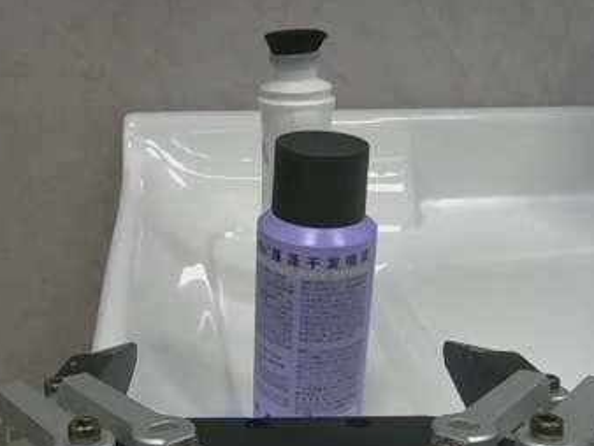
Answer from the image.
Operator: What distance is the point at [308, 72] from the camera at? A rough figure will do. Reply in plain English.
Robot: Seen from the camera, the point at [308, 72] lies at a depth of 35 centimeters.
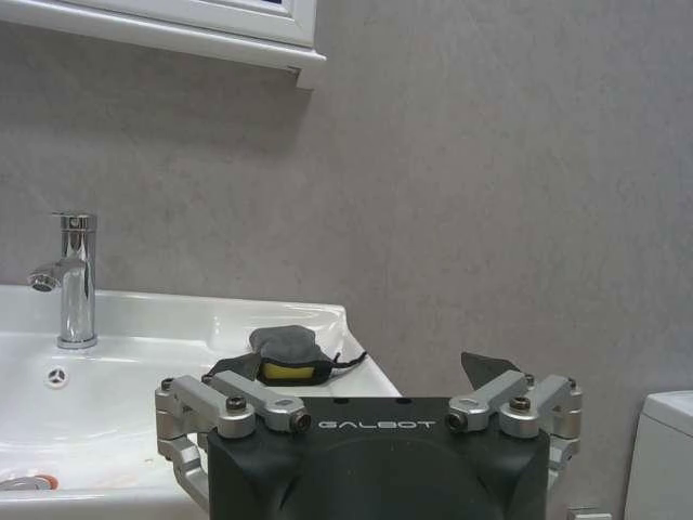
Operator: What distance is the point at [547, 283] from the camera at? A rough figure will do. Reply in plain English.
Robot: Seen from the camera, the point at [547, 283] lies at a depth of 84 centimeters.
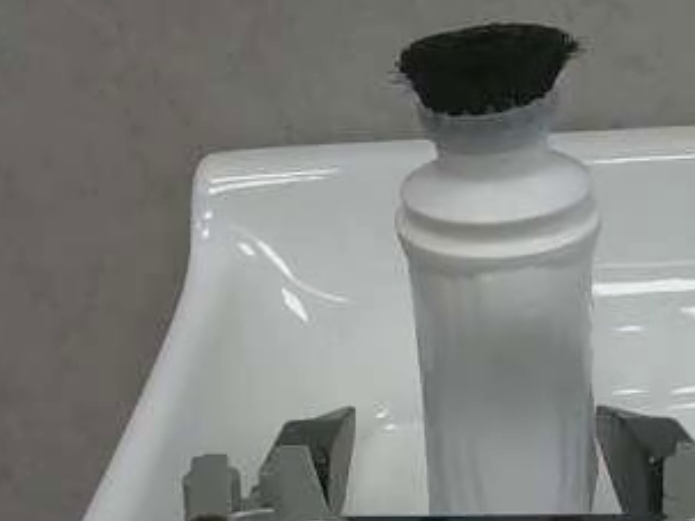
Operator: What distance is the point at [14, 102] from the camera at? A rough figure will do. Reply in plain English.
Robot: Seen from the camera, the point at [14, 102] lies at a depth of 35 centimeters.
